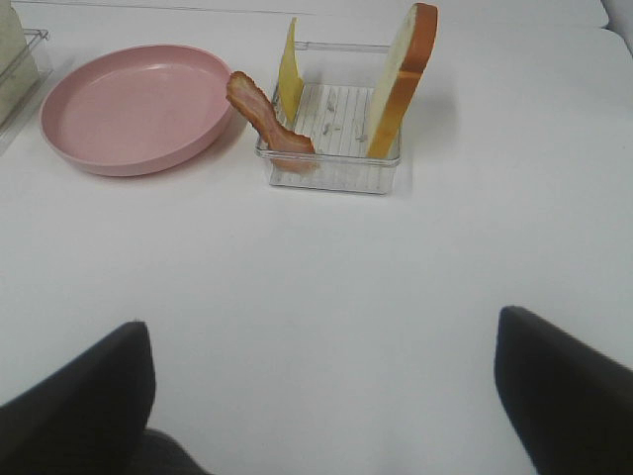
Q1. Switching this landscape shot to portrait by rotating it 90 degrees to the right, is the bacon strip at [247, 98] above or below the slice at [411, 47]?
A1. Above.

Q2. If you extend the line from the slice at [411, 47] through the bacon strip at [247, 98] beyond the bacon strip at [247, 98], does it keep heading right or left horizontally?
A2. Left.

